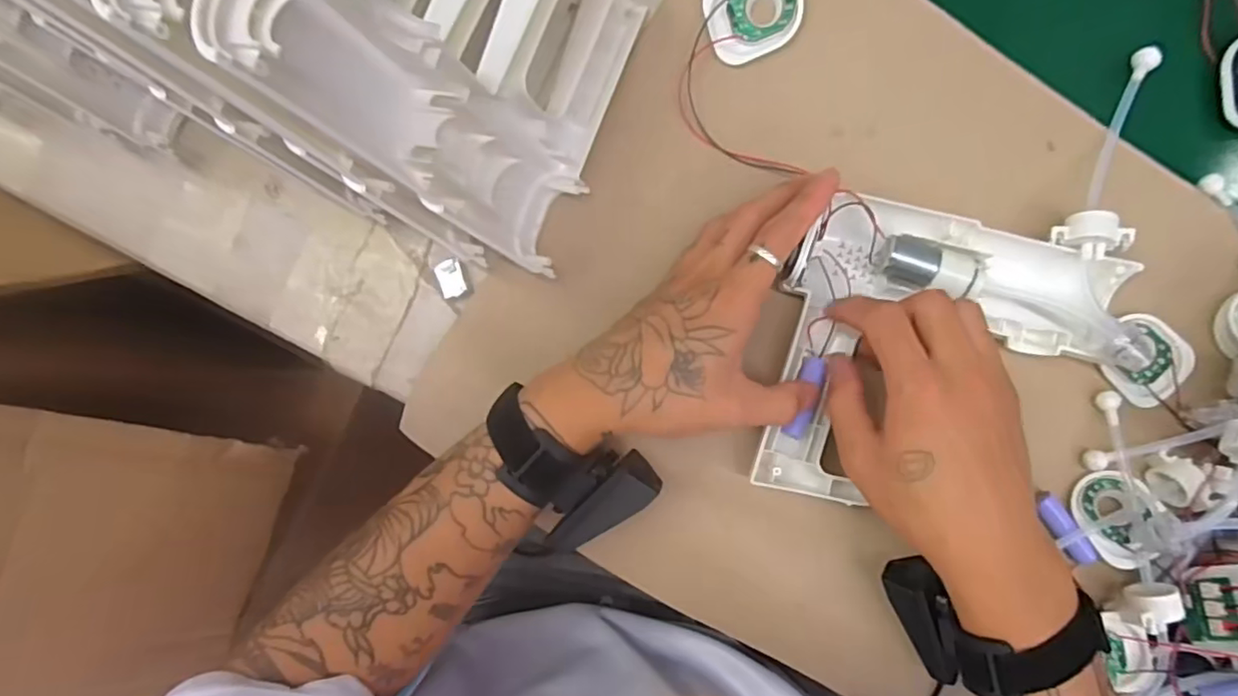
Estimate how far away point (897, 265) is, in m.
0.353
